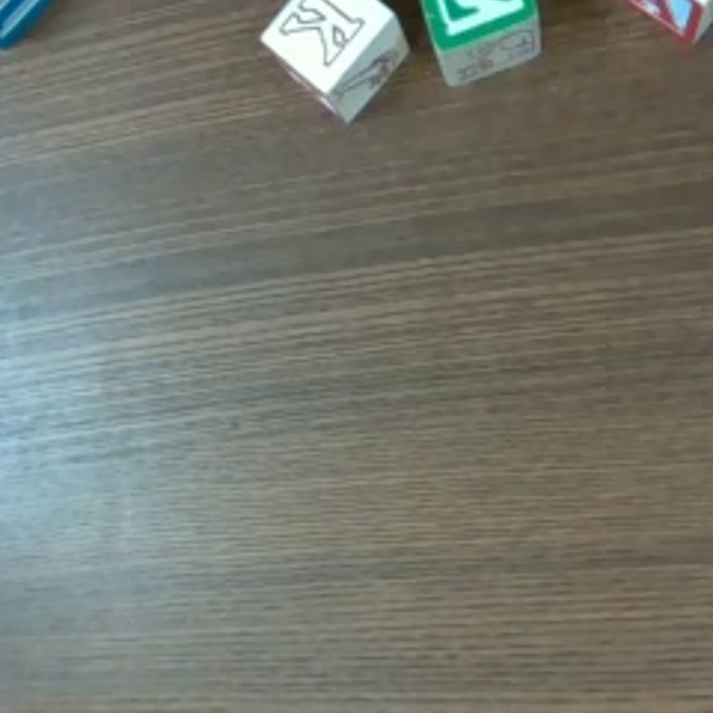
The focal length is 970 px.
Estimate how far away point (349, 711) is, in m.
0.312
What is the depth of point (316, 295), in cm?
31.3
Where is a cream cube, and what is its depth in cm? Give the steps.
Pixel: (337, 43)
Edge pixels: (291, 1), (384, 80)
Span in the image = √((384 − 291)² + (80 − 1)²) = 122 px
Real span ≈ 3.6 cm
Depth = focal length × real span ÷ span in the image = 970 × 3.6 ÷ 122 = 28.6 cm
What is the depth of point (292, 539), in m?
0.316
